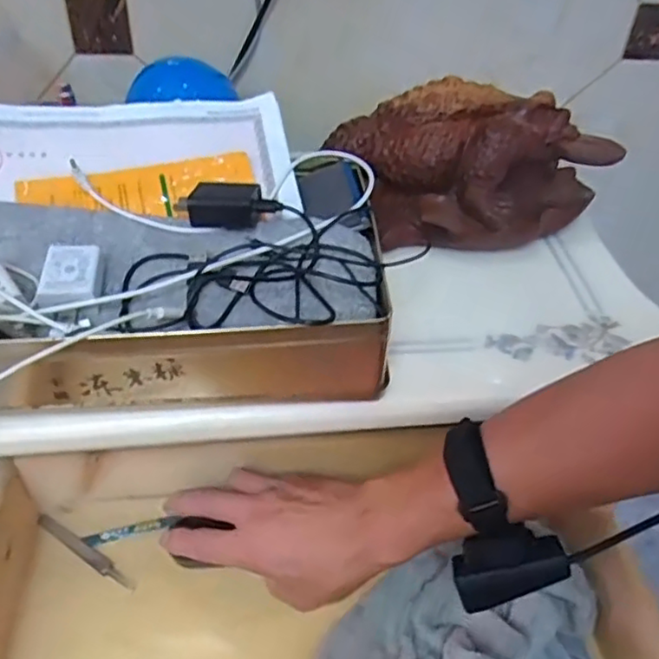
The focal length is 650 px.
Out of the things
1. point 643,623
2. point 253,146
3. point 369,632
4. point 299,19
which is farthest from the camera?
point 299,19

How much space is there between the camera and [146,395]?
1.357 feet

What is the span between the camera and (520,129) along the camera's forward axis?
0.560 metres

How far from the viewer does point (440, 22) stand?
764mm

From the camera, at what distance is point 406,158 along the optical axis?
56.1 centimetres

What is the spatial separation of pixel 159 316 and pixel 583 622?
1.225 feet

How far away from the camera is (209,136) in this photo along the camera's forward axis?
0.541 m

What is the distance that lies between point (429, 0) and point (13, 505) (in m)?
0.668

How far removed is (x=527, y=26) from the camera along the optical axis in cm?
74.3

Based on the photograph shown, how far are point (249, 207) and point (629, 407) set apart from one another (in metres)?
0.280

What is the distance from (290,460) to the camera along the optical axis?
55.3 centimetres

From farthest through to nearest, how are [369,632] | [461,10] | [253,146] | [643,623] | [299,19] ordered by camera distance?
1. [461,10]
2. [299,19]
3. [253,146]
4. [369,632]
5. [643,623]

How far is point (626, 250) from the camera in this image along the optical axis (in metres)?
1.043

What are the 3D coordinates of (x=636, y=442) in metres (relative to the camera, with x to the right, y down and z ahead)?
(0.165, 0.061, 0.347)

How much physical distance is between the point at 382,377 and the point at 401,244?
7.32 inches

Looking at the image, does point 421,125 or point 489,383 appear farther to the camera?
point 421,125

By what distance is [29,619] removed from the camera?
48.3 centimetres

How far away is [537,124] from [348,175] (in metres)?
0.173

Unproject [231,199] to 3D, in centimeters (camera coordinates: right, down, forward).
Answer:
(-7.1, -9.4, 46.7)

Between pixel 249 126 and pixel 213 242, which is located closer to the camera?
pixel 213 242

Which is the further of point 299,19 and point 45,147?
point 299,19

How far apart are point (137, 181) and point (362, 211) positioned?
17.4 centimetres

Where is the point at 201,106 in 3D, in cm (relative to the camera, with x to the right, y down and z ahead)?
(-10.8, -18.8, 54.4)
